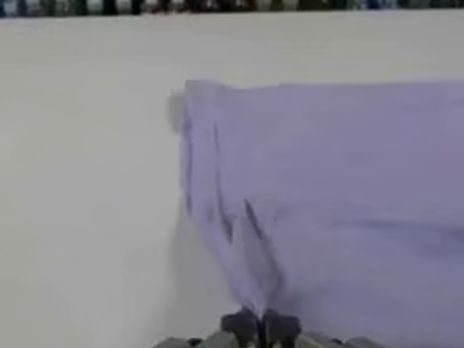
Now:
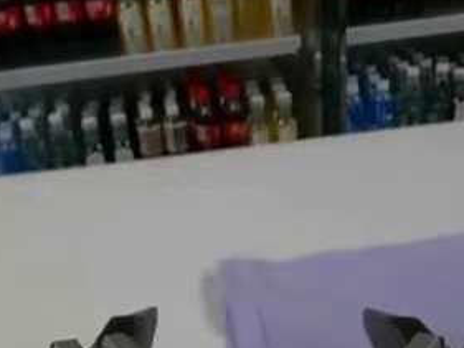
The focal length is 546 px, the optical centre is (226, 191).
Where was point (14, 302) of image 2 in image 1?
out of view
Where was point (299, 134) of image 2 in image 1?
hidden
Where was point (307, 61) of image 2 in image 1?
out of view
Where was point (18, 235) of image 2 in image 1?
[10, 63]
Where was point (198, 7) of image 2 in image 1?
out of view
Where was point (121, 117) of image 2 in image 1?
[126, 1]
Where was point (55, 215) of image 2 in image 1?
[45, 51]
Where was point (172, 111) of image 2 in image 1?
out of view
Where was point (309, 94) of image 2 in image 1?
out of view
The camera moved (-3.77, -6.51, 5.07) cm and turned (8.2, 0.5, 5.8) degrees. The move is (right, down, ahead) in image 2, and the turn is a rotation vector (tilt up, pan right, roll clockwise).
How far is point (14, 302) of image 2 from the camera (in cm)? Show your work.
Same point in image 1: out of view, so can't triangulate
Depth by eye ≈ 40.7 cm
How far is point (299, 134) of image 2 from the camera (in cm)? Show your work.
Same point in image 1: hidden, so can't triangulate
Depth by eye ≈ 147.8 cm
